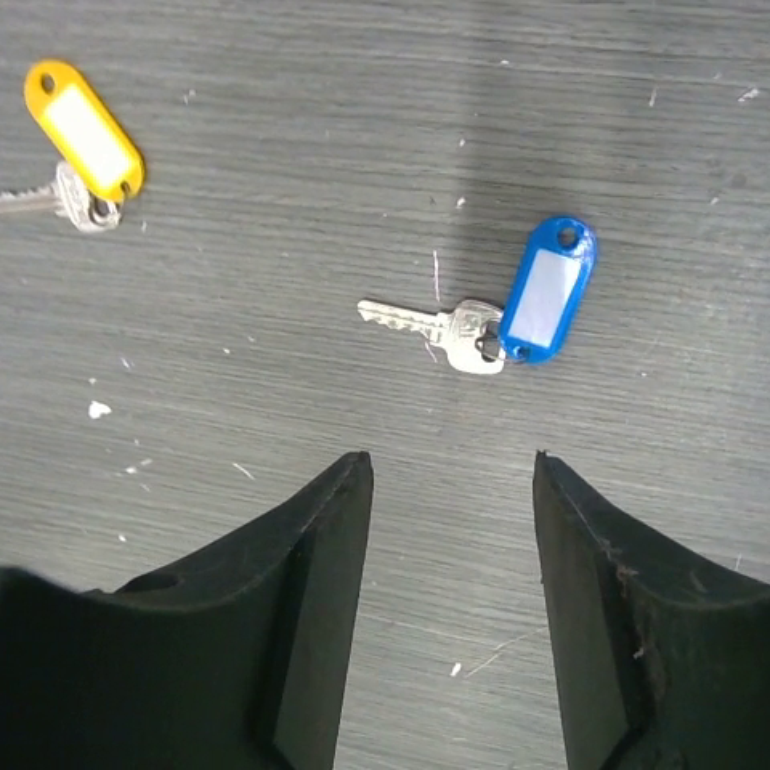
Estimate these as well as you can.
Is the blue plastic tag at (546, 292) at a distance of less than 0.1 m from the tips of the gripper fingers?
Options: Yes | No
Yes

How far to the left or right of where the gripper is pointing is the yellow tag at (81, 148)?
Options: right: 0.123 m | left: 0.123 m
left: 0.123 m

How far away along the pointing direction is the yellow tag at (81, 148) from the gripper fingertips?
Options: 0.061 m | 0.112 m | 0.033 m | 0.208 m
0.112 m

